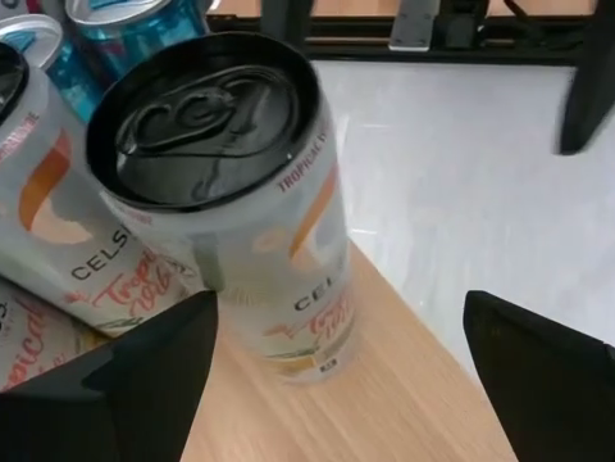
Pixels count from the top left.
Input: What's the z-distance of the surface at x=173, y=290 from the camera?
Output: roughly 0.189 m
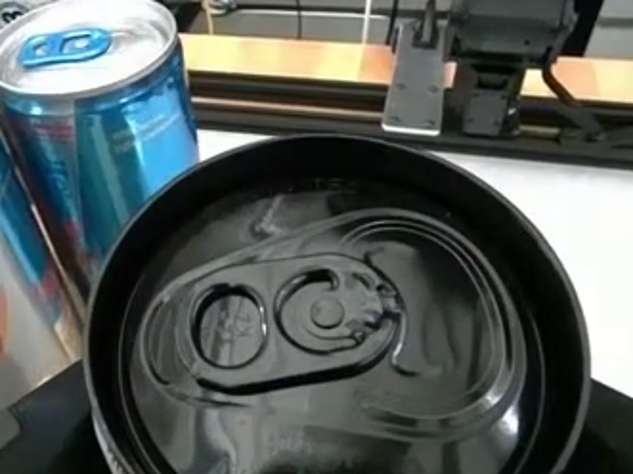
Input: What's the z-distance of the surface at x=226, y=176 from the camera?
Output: roughly 0.092 m
